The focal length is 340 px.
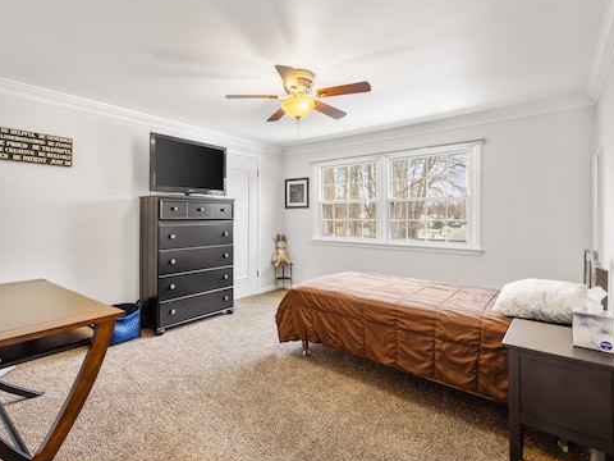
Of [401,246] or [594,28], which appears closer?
[594,28]

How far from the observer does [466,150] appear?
4.14m

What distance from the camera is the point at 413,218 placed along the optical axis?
4.59 m

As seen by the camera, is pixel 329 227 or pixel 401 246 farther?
pixel 329 227

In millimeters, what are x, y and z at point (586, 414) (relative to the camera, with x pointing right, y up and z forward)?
(1162, -764, 1580)

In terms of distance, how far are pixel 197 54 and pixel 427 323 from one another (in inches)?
97.9

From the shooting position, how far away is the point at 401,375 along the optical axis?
9.22 feet

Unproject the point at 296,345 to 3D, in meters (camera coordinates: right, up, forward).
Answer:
(-0.12, -1.11, 3.41)

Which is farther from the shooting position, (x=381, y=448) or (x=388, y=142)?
(x=388, y=142)

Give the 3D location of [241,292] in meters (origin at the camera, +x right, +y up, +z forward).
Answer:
(-1.01, -0.91, 5.13)

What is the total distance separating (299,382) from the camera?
265cm

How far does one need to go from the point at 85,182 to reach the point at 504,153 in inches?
176

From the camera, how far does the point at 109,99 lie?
10.7ft

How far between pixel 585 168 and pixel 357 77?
7.85 ft

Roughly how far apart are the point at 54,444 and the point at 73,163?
2.71 metres

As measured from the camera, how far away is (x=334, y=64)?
2.61 metres

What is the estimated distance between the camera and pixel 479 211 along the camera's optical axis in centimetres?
406

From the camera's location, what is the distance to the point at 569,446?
80.3 inches

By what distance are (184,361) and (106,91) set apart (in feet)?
8.47

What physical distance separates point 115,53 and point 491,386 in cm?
331

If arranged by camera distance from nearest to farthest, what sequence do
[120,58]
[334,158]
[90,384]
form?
[90,384] → [120,58] → [334,158]

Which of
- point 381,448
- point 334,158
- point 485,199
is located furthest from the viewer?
point 334,158

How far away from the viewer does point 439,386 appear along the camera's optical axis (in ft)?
8.77
